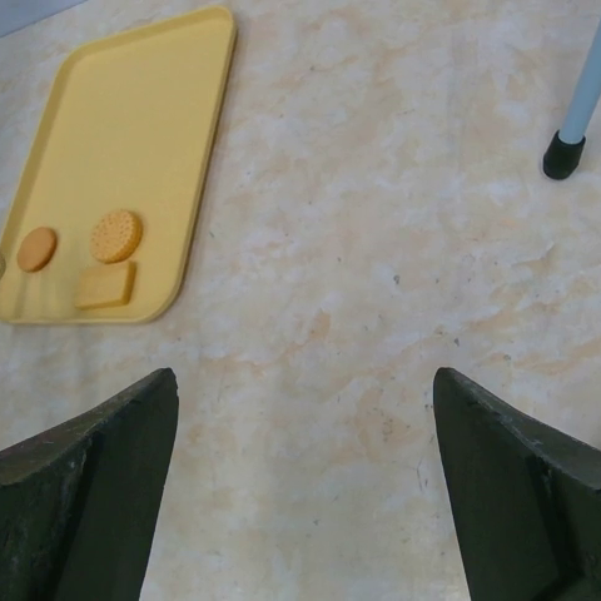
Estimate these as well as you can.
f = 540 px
Prompt: Check the distance from my fingertips to the yellow tray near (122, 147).
Response: 0.425 m

